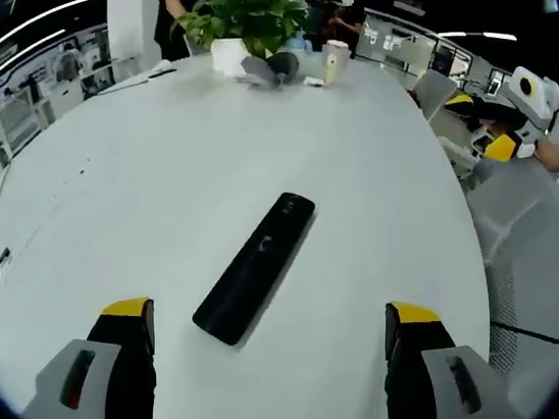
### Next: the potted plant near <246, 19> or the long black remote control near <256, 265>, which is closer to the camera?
The long black remote control sits closer.

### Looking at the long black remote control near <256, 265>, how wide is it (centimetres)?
Best guess: 4.0 cm.

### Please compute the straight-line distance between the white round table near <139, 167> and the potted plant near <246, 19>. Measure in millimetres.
I'd say 436 mm.

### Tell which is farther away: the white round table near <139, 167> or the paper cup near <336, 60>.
That would be the paper cup.

